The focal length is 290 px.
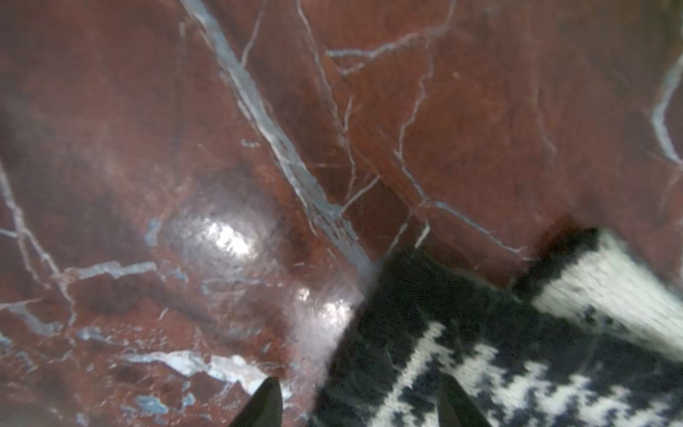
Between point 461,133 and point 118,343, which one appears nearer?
point 461,133

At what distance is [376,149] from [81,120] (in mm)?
71

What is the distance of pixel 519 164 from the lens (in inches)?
3.02

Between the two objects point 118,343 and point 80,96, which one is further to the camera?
point 118,343

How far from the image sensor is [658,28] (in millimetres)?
66

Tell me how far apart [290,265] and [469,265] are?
0.179ft

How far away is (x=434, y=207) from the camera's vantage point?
8.1 centimetres

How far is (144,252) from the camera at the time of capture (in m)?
0.09

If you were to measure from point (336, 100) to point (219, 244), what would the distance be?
49 mm

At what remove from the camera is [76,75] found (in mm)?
70

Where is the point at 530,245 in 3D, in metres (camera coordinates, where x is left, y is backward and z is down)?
(-0.058, -0.085, 0.009)

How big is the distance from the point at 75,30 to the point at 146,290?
0.203ft

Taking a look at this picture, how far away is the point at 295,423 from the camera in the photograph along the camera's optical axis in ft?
0.36

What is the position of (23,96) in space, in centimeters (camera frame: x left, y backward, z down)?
(7.2, -7.2, -2.5)

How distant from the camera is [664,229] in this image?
0.273 ft

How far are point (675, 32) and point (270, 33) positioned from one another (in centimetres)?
9.6

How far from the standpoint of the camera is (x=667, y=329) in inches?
3.62

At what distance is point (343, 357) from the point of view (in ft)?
0.32

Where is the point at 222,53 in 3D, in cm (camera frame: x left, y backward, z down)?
(2.6, -6.9, -3.3)

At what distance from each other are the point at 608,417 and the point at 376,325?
0.339 ft
